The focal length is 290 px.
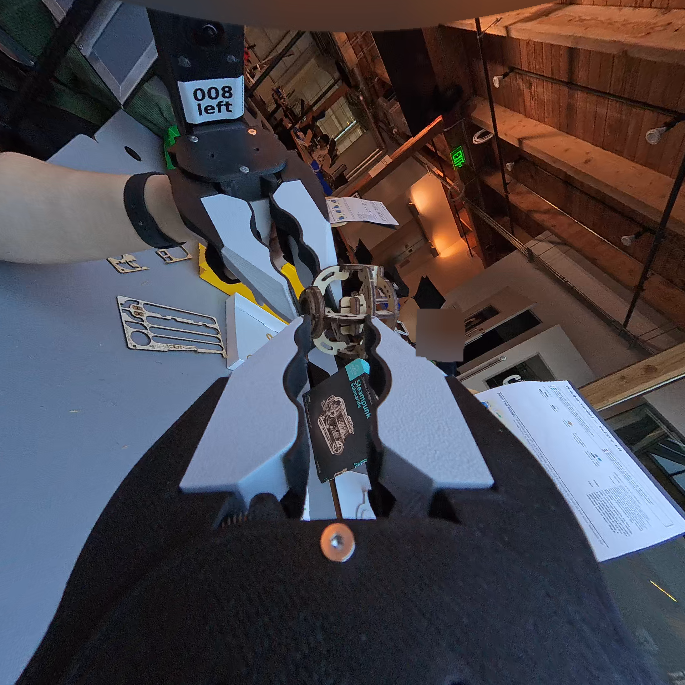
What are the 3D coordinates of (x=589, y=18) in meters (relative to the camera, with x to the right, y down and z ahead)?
(2.016, -2.647, 2.345)

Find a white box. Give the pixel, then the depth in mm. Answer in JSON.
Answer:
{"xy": [252, 326], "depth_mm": 658}

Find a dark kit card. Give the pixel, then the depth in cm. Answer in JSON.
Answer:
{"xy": [341, 418], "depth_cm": 57.8}

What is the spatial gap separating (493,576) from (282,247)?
0.213 m

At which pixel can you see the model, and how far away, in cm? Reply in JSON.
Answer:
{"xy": [349, 311], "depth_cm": 15.8}

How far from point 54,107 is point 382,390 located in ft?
4.113

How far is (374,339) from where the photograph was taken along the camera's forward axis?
4.71 inches

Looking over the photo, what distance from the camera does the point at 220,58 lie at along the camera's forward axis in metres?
0.162

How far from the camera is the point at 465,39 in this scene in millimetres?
4002

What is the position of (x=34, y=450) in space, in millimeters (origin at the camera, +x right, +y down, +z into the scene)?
(-276, 97, 257)

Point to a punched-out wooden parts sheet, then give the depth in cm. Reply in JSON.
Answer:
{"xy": [171, 326], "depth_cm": 46.1}

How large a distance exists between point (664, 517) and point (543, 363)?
4274 millimetres

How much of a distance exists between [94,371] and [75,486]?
127 millimetres

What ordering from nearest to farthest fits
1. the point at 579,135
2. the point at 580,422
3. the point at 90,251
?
the point at 90,251 < the point at 580,422 < the point at 579,135

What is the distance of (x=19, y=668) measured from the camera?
0.194m

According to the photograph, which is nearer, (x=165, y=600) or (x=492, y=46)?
(x=165, y=600)

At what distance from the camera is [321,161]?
470.3 centimetres

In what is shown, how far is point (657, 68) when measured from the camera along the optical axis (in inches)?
87.52

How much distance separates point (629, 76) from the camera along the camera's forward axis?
243.6 centimetres

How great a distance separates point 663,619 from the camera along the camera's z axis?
2518mm

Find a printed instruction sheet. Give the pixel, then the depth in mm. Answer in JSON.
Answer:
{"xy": [593, 463], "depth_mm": 479}

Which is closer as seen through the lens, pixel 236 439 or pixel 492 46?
pixel 236 439
